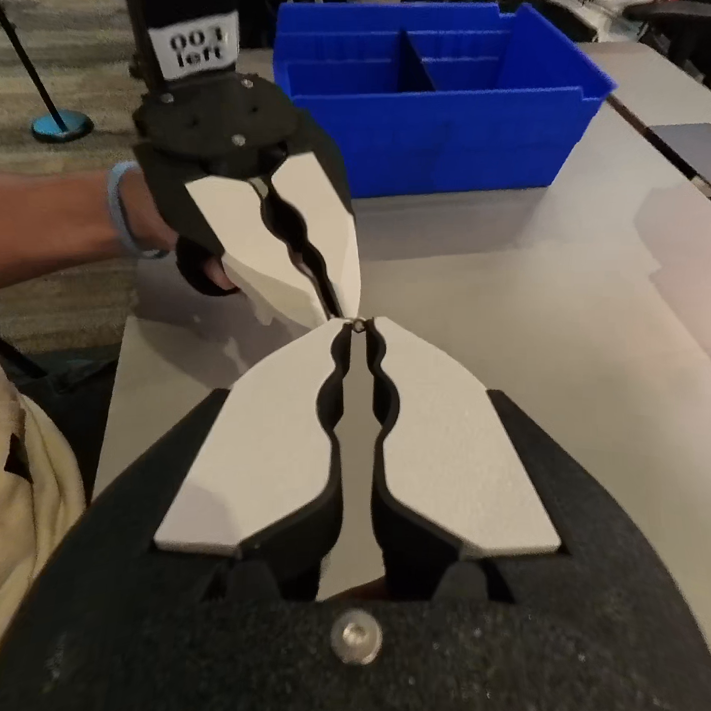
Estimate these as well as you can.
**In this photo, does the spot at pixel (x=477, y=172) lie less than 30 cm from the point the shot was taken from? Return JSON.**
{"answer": false}

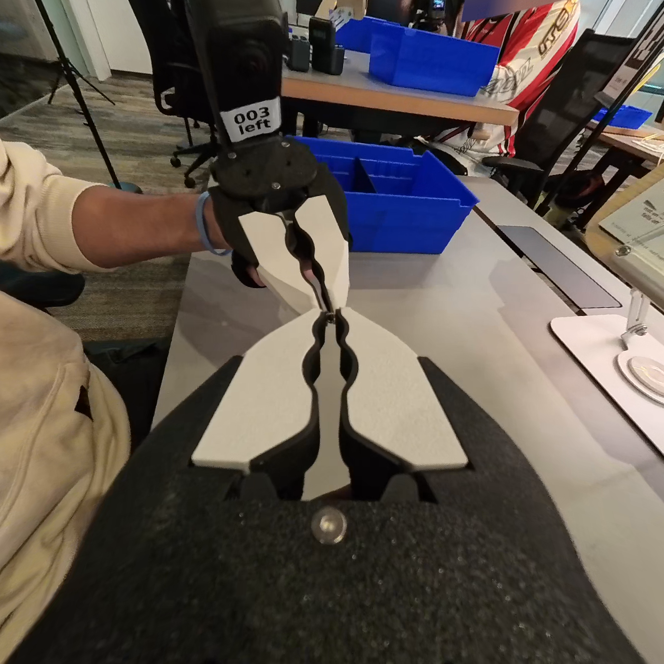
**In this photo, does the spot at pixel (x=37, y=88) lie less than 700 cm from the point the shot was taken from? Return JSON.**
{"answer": true}

